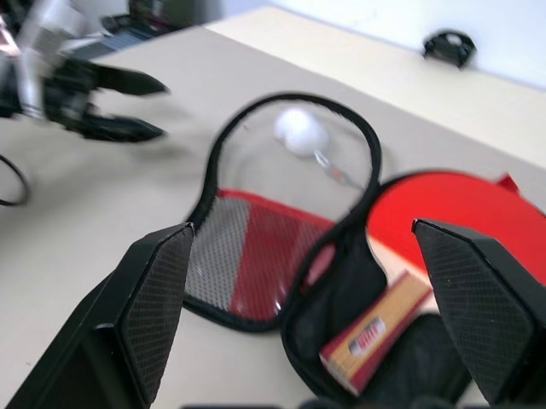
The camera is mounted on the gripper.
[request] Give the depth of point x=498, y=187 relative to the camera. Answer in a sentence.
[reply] Point x=498, y=187 appears at a camera distance of 13.7 inches.
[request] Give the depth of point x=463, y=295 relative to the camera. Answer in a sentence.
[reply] Point x=463, y=295 appears at a camera distance of 3.1 inches.
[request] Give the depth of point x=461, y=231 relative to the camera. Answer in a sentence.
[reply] Point x=461, y=231 appears at a camera distance of 3.3 inches.
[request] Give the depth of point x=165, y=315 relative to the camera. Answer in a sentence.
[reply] Point x=165, y=315 appears at a camera distance of 3.1 inches.
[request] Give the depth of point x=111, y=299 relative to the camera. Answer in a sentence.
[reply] Point x=111, y=299 appears at a camera distance of 2.5 inches.
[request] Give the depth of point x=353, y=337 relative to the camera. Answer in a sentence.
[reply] Point x=353, y=337 appears at a camera distance of 9.4 inches.
